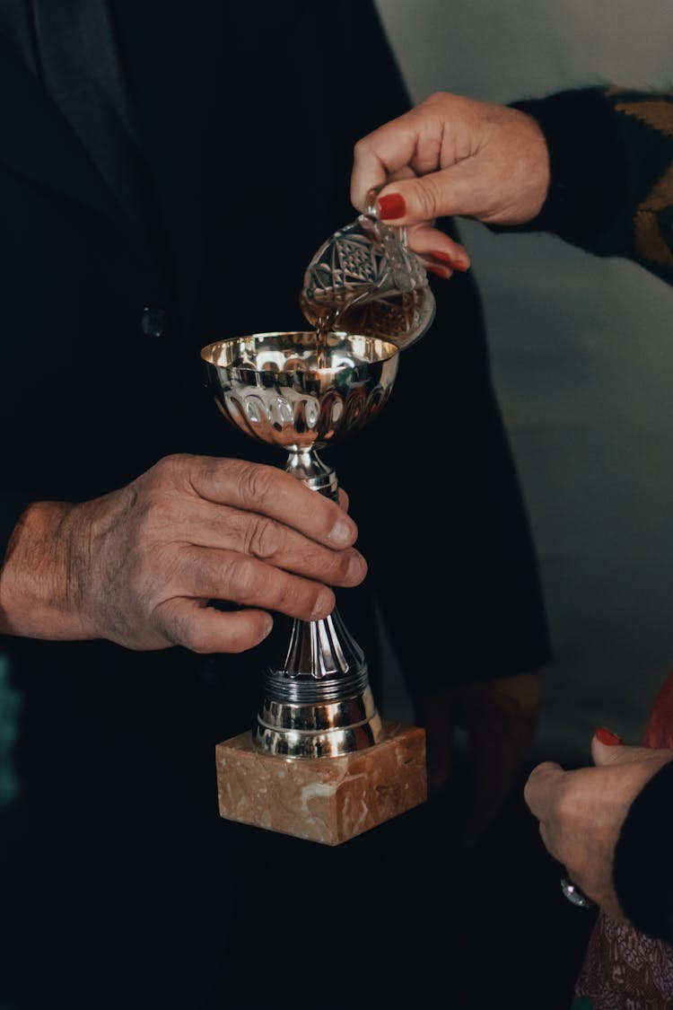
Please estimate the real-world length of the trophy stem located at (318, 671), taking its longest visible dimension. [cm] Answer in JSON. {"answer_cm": 14.8}
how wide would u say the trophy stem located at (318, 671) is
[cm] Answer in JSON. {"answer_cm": 5.0}
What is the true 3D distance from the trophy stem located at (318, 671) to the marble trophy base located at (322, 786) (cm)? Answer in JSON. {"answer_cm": 5.7}
